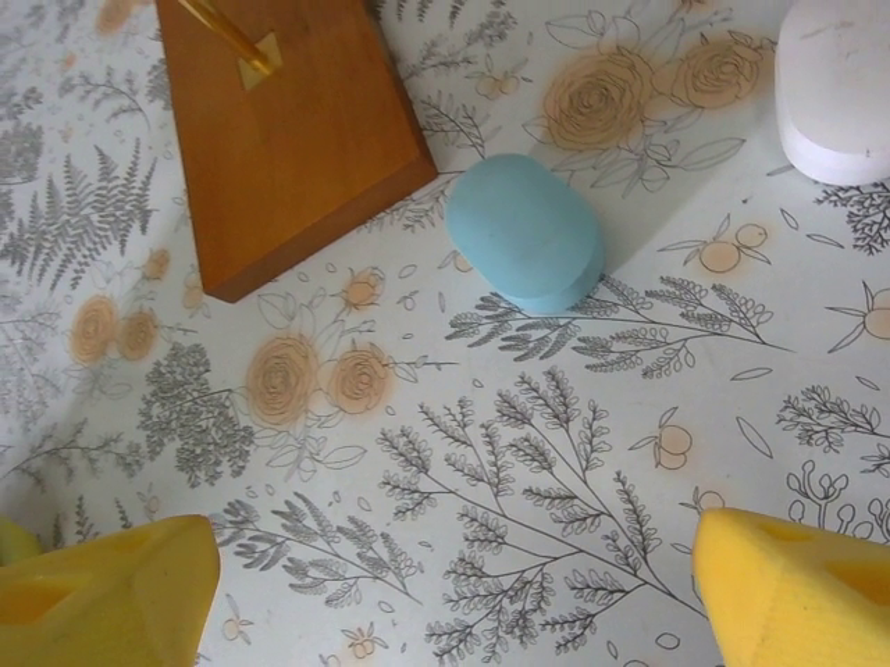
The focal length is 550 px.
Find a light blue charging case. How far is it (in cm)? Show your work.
Pixel: (520, 225)
Edges: (467, 172), (587, 292)
Apparent size = √((587 − 467)² + (292 − 172)²) = 170 px
True size ≈ 5.9 cm
Depth = focal length × true size ÷ apparent size = 550 × 5.9 ÷ 170 = 19.1 cm
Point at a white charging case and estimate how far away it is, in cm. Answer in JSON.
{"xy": [832, 52], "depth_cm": 14.8}
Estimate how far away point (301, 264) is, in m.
0.249
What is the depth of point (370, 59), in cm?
23.5
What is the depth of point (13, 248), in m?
0.368
